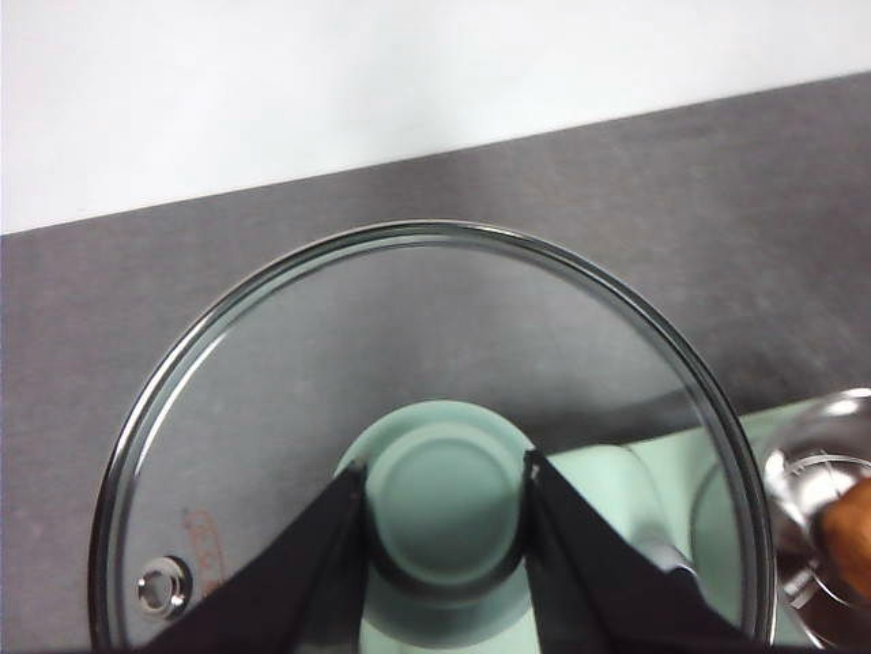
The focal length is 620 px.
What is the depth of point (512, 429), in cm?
11.6
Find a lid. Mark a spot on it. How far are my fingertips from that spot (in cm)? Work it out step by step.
Where the fingertips would meet: at (450, 476), depth: about 12.3 cm
Lid: at (383, 319), depth: about 49.2 cm
Ahead = object depth - fingertip depth = 49.2 - 12.3 = 36.9 cm
Right of the fingertips: about -5.1 cm
Down from the fingertips: about -3.6 cm
Distance = sqrt(ahead^2 + right^2 + down^2) = sqrt(36.9^2 + (-5.1)^2 + (-3.6)^2) = 37.4 cm
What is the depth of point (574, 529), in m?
0.091
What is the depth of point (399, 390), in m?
0.487
